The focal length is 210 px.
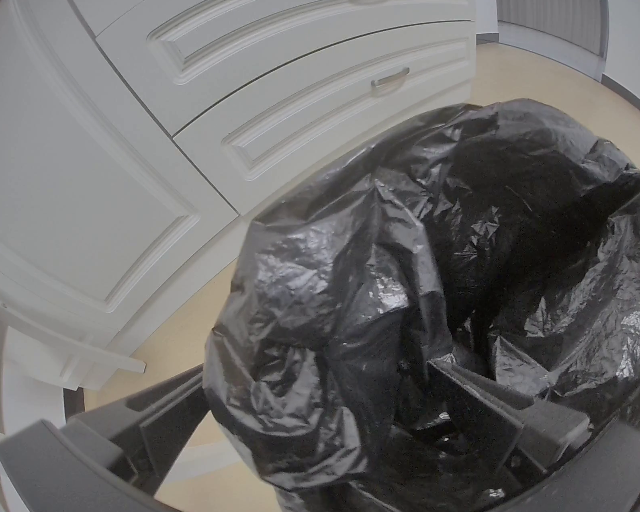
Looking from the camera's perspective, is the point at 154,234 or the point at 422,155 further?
the point at 154,234

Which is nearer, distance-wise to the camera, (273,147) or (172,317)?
(273,147)

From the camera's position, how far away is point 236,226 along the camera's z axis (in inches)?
15.29

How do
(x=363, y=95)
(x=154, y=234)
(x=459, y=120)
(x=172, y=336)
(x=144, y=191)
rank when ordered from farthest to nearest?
(x=172, y=336) → (x=363, y=95) → (x=154, y=234) → (x=144, y=191) → (x=459, y=120)

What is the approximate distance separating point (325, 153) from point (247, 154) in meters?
0.153

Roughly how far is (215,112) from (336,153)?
0.791ft

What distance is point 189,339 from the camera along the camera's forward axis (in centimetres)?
37.9

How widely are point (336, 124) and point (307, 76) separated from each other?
10.6 cm

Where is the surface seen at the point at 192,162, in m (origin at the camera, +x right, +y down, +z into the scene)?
(-0.195, -0.141, 0.272)

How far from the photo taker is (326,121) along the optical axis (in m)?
0.341

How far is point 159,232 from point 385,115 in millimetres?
502

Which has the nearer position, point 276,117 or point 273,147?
point 276,117

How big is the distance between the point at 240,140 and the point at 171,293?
347mm

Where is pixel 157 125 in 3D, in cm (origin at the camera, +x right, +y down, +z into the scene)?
(-21.9, -17.5, 20.8)

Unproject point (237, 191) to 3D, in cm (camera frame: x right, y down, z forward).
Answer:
(-14.4, -11.3, 34.1)

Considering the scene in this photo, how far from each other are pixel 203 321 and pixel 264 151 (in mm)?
351

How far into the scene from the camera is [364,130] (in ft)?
1.291

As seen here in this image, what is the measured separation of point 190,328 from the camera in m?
0.392

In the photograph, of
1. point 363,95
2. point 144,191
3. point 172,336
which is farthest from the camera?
point 172,336

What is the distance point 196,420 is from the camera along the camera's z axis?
0.062m

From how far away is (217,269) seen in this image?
16.96 inches

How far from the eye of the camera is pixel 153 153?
0.227 metres

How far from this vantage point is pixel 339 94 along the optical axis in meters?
0.314
